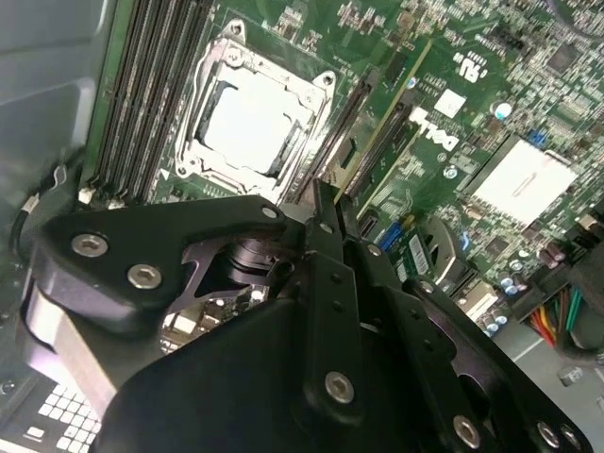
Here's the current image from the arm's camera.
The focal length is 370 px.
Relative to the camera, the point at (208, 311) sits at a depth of 29.2 cm.
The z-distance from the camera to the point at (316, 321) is 7.6 cm.
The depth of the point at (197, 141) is 22.7 cm.
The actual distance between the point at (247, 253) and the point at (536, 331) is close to 22.8 cm.
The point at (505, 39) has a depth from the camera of 19.0 cm.
